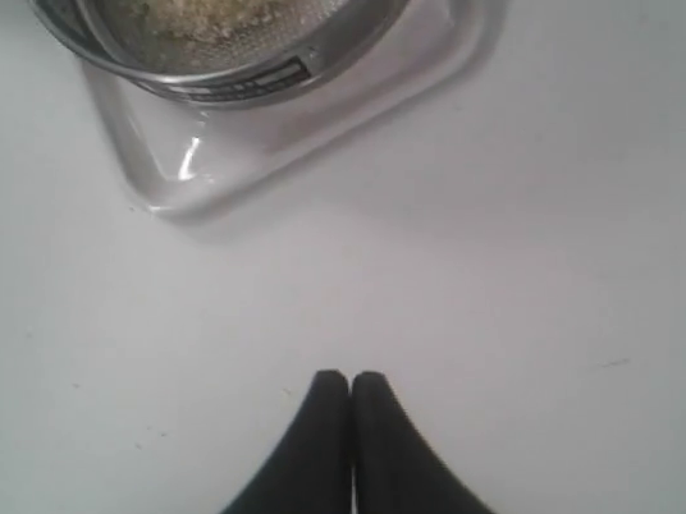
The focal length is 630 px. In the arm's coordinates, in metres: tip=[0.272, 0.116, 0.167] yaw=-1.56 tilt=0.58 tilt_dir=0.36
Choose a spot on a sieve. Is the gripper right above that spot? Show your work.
Sieve: at (292, 45)
Going straight down, the gripper lands at: (412, 418)
Error right in the image ≈ -0.045 m
Error up in the image ≈ 0.154 m
Image right, in the arm's axes = (cos(yaw), sin(yaw)) = (cos(-1.56), sin(-1.56)) = (0.011, -1.000)
Image up, in the arm's axes = (-sin(yaw), cos(yaw)) = (1.000, 0.011)
Move = error right · image right + error up · image up = -0.045 · (0.011, -1.000) + 0.154 · (1.000, 0.011) = (0.154, 0.047) m
Target = tip + move = (0.272, 0.116) + (0.154, 0.047) = (0.426, 0.163) m
Distance to move = √(0.154² + 0.047²) = 0.161 m
Lined up (within 0.02 m)? 0.161 ≥ 0.02, so no
